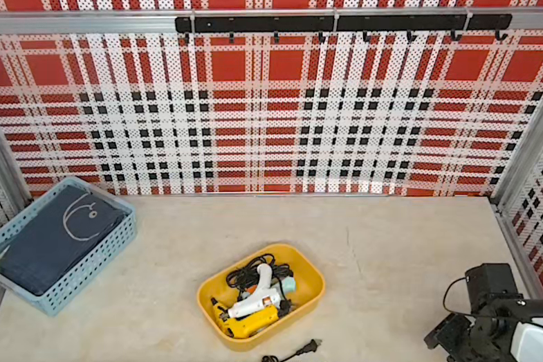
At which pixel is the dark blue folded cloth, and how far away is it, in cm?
(75, 219), 109.3 cm
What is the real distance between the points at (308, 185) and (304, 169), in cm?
4.9
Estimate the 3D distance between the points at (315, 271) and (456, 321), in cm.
29.4
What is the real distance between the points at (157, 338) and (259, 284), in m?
0.229
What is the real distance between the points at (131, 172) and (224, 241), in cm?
29.8
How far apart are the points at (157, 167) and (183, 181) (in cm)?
7.6
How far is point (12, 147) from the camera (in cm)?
116.3
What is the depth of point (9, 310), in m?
1.049
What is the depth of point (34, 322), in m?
1.041
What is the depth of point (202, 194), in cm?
130.3
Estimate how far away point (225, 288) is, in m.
1.040
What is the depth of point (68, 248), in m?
1.069
